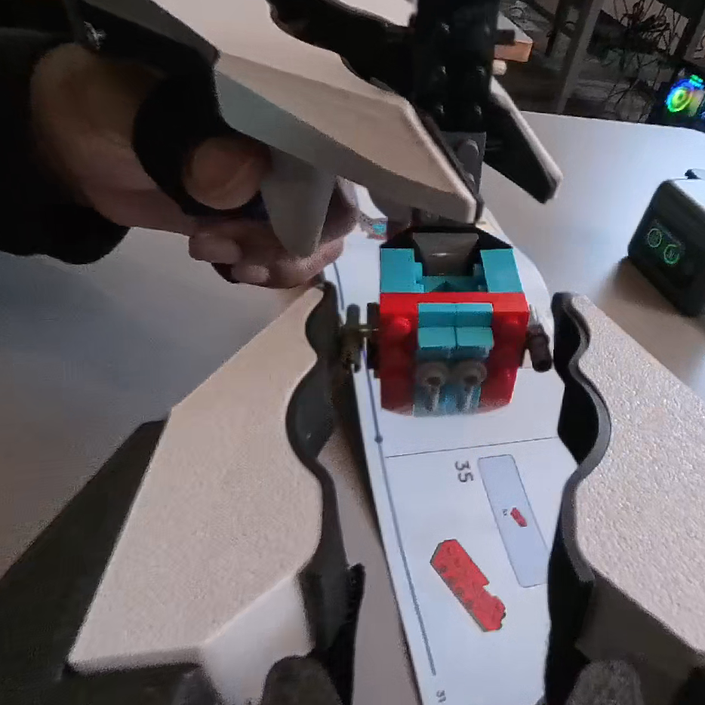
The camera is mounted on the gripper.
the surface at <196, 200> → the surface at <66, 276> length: 16 centimeters
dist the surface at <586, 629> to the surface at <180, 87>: 15 centimeters
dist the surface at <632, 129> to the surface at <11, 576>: 66 centimeters
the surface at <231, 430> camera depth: 9 centimeters
